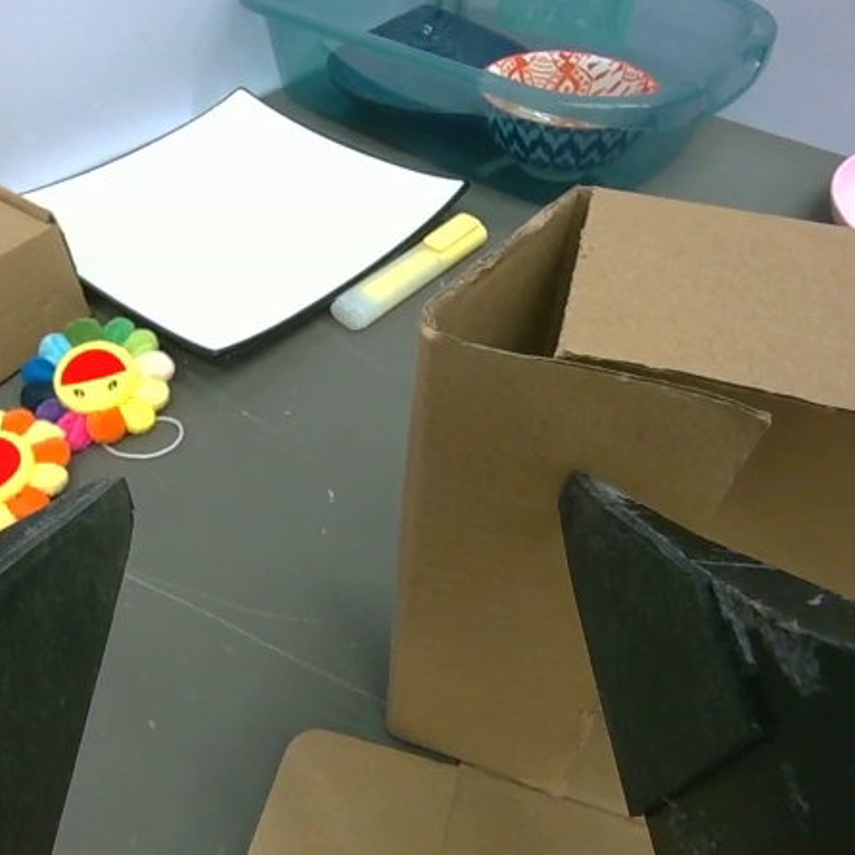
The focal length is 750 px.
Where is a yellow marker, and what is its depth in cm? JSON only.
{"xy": [359, 307], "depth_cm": 40.7}
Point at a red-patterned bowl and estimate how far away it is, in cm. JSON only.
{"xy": [554, 146], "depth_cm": 46.5}
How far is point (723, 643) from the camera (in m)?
0.085
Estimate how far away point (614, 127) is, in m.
0.420
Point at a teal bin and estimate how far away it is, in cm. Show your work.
Position in the image: (687, 50)
Opposite edges: (250, 8), (714, 113)
Apparent span = √((714 − 250)² + (113 − 8)²) = 476 px
Actual span ≈ 32.8 cm
Depth = focal length × actual span ÷ apparent span = 750 × 32.8 ÷ 476 = 51.7 cm
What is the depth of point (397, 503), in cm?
32.8
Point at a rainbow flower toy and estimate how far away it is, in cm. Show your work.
Position in the image: (94, 380)
Opposite edges: (60, 425), (144, 330)
Apparent span = √((144 − 60)² + (425 − 330)²) = 127 px
Actual span ≈ 6.2 cm
Depth = focal length × actual span ÷ apparent span = 750 × 6.2 ÷ 127 = 36.6 cm
